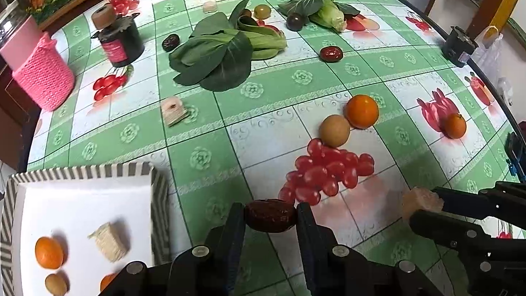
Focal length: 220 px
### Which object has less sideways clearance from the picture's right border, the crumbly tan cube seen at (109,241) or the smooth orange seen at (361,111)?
the smooth orange

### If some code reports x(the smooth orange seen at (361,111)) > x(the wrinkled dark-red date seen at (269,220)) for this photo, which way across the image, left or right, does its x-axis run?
right

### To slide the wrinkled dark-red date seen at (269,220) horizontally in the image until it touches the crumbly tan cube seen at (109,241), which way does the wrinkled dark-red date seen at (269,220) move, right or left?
left

